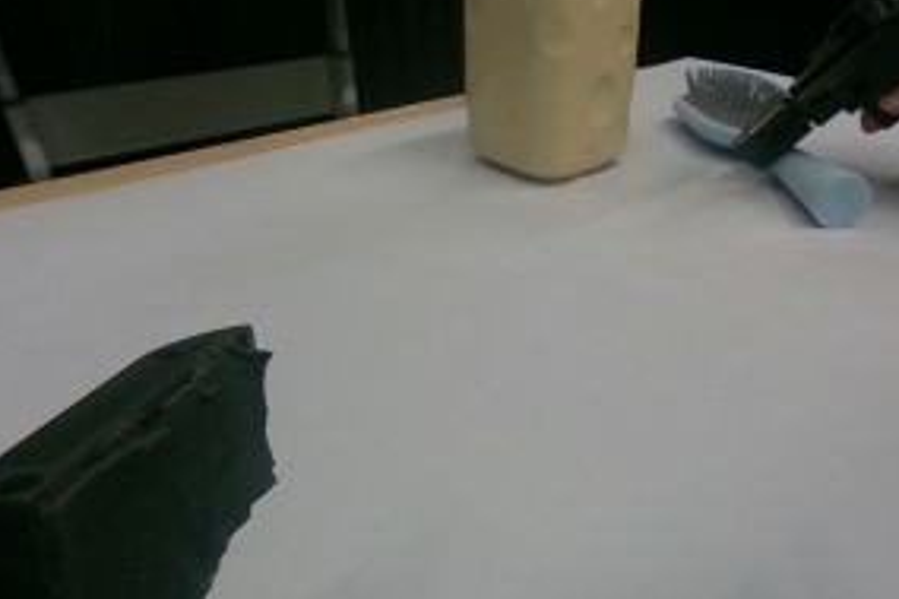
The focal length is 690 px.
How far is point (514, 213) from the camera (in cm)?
37.7
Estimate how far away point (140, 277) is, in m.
0.307
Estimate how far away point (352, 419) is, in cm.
22.8
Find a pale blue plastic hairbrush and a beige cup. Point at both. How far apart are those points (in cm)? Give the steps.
Pale blue plastic hairbrush: pixel (723, 103), depth: about 47.5 cm
Beige cup: pixel (549, 11), depth: about 36.2 cm
Gap across the image: about 12.3 cm
Depth gap = 47.5 - 36.2 = 11.3 cm
Distance = sqrt(gap across the image^2 + depth gap^2) = sqrt(12.3^2 + 11.3^2) = 16.7 cm
